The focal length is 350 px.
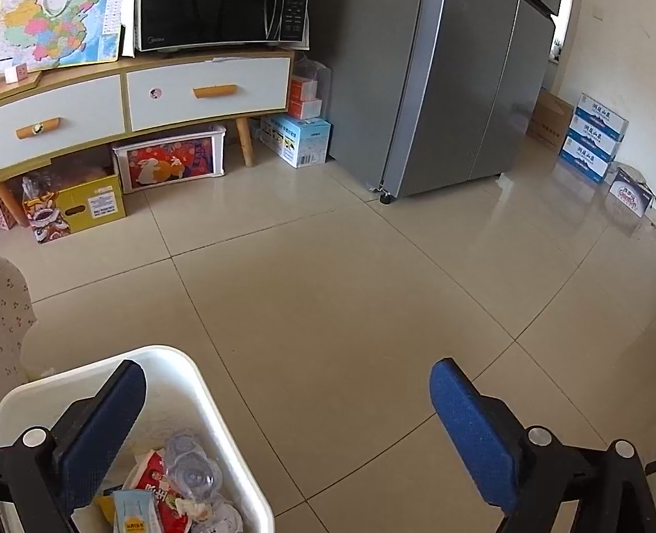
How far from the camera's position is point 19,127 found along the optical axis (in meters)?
0.551

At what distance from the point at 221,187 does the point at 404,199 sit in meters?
0.578

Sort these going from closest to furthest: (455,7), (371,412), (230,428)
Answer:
1. (230,428)
2. (371,412)
3. (455,7)

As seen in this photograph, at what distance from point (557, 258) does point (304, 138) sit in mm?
967

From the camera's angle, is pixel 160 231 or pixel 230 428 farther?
pixel 160 231

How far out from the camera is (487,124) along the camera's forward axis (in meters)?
1.077

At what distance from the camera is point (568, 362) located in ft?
2.340

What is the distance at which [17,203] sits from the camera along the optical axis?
26.69 inches

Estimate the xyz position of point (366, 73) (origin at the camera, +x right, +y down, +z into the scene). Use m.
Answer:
(0.124, -0.563, 0.917)

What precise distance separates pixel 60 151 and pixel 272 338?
713mm

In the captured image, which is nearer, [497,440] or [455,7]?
[497,440]

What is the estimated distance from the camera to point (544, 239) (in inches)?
44.16

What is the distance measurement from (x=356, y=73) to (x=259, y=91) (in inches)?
11.74

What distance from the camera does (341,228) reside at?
939mm

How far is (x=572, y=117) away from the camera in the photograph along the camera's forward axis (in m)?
1.948

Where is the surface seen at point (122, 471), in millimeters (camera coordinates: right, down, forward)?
(-285, 298, 378)

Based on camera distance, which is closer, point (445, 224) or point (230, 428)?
point (230, 428)

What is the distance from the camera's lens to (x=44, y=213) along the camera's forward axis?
66.2 centimetres

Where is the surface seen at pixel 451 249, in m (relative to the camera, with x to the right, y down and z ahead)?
(0.352, -0.046, 0.957)

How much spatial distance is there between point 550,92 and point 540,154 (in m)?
0.759

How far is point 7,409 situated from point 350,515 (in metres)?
0.469

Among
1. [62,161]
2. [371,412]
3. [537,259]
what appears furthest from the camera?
[537,259]

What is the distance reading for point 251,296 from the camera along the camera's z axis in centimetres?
71.3
